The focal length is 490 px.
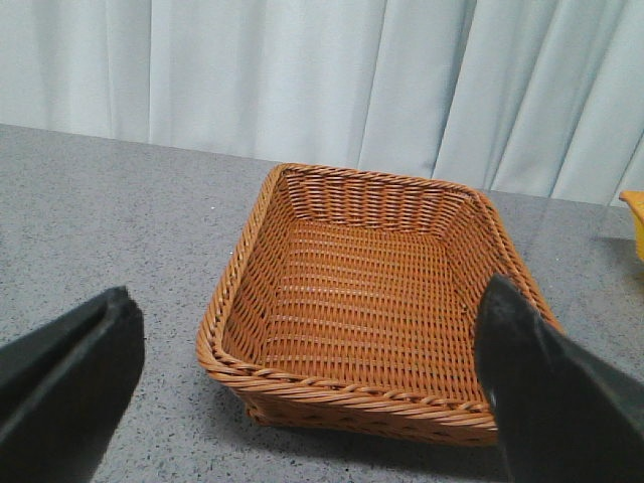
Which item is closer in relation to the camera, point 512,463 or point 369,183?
point 512,463

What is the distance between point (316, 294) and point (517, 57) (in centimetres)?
44.9

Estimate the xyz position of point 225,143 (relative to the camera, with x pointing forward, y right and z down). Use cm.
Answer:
(73.9, -14.5, -11.3)

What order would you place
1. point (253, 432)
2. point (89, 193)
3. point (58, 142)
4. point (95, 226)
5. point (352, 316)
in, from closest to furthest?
point (253, 432)
point (352, 316)
point (95, 226)
point (89, 193)
point (58, 142)

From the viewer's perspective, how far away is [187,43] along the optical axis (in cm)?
66.7

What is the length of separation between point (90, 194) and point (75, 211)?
0.146 ft

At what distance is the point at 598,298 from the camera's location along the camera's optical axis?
20.40 inches

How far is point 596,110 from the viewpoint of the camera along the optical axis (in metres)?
0.699

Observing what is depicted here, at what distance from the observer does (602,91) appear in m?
0.687

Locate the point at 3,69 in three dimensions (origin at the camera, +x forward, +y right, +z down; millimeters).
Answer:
(694, -446, -208)

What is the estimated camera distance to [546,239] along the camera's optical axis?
0.626 m

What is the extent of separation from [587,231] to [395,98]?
1.029 feet

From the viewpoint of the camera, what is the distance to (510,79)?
0.678m

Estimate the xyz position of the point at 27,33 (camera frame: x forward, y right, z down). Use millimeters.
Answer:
(668, -397, -249)

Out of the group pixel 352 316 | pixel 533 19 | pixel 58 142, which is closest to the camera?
pixel 352 316

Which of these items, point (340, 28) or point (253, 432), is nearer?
point (253, 432)

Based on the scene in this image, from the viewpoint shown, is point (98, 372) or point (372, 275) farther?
point (372, 275)

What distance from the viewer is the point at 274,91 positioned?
700 mm

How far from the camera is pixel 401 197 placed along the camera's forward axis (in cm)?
56.3

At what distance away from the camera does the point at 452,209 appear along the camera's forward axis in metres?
0.558

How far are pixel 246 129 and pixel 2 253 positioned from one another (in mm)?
367

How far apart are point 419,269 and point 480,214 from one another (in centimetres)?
8.8

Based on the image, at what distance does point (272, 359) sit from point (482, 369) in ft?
0.909
